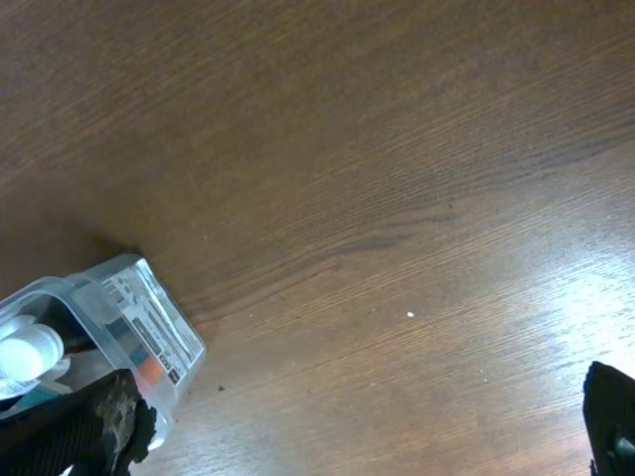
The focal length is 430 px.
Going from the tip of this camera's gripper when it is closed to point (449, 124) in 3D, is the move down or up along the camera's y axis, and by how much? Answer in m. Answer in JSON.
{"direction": "up", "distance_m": 0.114}

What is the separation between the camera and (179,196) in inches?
13.55

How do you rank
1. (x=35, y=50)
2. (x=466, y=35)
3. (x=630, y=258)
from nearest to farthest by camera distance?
(x=466, y=35), (x=630, y=258), (x=35, y=50)

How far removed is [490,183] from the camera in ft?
0.997

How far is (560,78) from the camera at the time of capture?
0.278 m

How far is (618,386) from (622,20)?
0.947 feet

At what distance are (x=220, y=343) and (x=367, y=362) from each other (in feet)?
0.417

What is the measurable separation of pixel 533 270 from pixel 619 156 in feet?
0.326

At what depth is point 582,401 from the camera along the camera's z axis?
8.5 centimetres

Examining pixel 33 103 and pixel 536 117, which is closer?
pixel 536 117

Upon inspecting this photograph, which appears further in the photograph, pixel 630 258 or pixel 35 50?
pixel 35 50

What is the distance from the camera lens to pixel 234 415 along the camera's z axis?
0.396 metres

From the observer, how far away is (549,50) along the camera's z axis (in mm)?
274

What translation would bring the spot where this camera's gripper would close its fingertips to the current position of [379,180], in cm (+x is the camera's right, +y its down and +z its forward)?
(4.0, -7.7, 22.1)

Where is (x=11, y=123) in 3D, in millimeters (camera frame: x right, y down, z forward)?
(-239, -90, 349)

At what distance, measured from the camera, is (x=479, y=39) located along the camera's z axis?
279mm

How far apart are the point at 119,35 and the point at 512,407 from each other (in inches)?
16.68

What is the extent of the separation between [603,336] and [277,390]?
273 mm

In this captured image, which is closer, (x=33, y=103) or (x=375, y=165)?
(x=375, y=165)

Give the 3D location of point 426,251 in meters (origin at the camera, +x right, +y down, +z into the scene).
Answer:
(0.084, 0.011, 0.326)

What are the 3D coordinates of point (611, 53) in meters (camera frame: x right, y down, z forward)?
(0.195, -0.122, 0.268)

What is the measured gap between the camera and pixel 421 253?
326 mm

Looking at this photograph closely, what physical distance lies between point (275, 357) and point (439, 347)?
5.46 inches

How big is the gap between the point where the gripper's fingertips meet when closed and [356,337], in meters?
0.266

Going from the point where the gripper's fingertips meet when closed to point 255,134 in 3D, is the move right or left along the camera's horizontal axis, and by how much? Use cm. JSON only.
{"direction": "left", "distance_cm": 5.1}

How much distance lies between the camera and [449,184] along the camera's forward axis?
1.013ft

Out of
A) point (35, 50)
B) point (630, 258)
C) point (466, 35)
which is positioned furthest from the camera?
point (35, 50)
